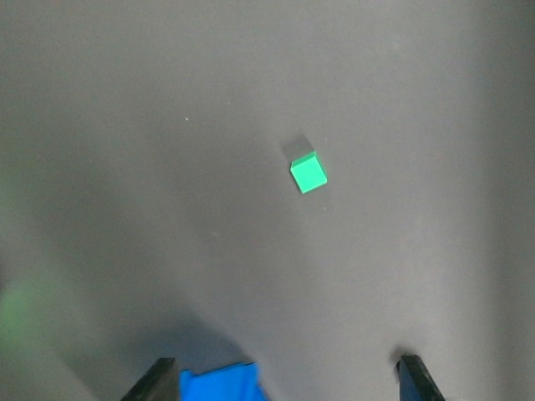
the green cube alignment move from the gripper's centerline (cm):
right: 0, up: 12
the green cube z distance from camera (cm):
48
